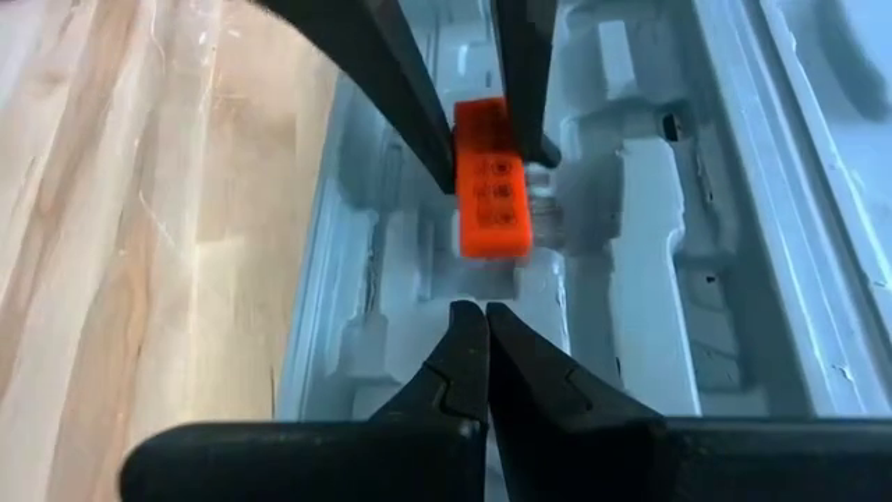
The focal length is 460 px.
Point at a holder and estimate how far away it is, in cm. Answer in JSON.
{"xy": [491, 195], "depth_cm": 11.3}
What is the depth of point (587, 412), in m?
0.060
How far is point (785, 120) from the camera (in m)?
0.126
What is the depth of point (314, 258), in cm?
14.1
